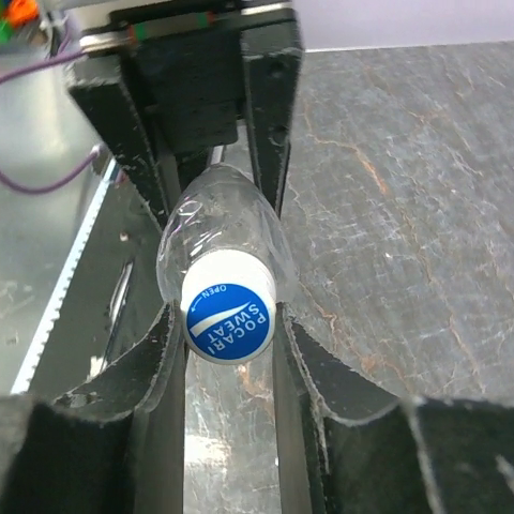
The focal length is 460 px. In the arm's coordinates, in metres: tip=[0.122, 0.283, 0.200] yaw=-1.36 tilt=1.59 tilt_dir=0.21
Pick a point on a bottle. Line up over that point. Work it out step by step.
Bottle: at (226, 272)
Where the gripper would land: (233, 310)
Gap right in the picture: about -0.001 m
Gap up in the picture: about 0.002 m
Picture right, in the arm's axes = (cos(yaw), sin(yaw)) = (cos(-1.36), sin(-1.36)) = (0.209, -0.978)
Picture up, in the arm's axes = (-sin(yaw), cos(yaw)) = (0.978, 0.209)
Move = gap right * picture right + gap up * picture up = -0.001 * (0.209, -0.978) + 0.002 * (0.978, 0.209) = (0.002, 0.001) m
Goal = tip + move = (0.122, 0.283) + (0.002, 0.001) = (0.124, 0.284) m
Length of the move = sqrt(0.002^2 + 0.001^2) = 0.002 m
Lined up before moving (within 0.02 m)? 0.002 < 0.02, so yes
